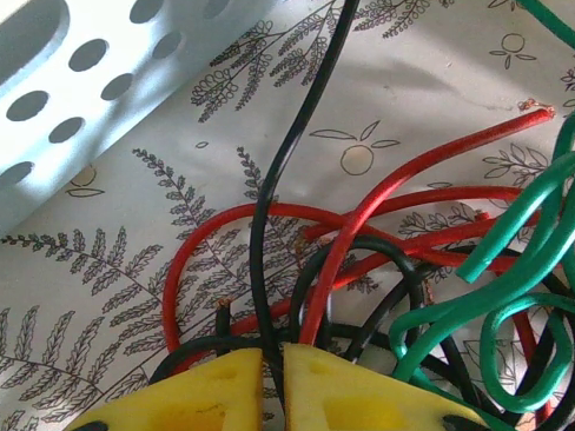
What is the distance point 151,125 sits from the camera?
0.401 ft

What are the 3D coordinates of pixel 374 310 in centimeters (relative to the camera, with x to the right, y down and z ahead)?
(2.1, 2.3, 11.3)

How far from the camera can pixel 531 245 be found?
8.6 cm

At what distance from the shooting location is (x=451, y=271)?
11.3 cm

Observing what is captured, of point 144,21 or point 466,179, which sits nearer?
point 144,21

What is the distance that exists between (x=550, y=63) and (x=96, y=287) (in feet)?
0.431

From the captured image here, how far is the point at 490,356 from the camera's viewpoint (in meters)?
0.104

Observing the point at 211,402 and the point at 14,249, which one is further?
the point at 14,249

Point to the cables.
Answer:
(259, 227)

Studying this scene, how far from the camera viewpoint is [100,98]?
9.7 centimetres

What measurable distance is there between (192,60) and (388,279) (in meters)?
0.073

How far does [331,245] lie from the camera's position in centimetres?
10.5

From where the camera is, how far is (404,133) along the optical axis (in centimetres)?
11.9

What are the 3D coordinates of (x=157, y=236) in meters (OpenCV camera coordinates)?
(-0.034, 0.005, 0.117)

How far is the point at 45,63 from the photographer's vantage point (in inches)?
2.83

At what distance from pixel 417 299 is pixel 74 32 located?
8.8cm

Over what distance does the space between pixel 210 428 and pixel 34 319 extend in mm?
73
